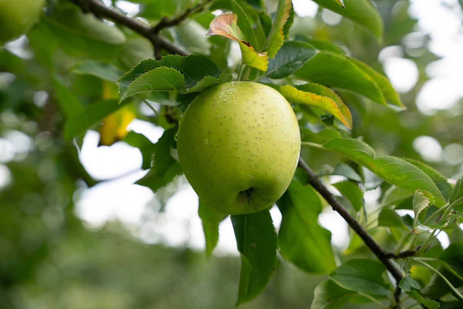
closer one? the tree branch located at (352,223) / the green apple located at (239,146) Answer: the green apple
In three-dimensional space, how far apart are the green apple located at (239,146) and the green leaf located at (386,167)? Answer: 0.098m
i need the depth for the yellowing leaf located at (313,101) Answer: 0.358m
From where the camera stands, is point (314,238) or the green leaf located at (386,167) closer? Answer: the green leaf located at (386,167)
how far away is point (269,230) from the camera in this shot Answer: 0.407m
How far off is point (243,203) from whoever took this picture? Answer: 0.353m
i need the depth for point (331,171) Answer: 0.426m
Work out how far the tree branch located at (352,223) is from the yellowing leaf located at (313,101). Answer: 0.083m
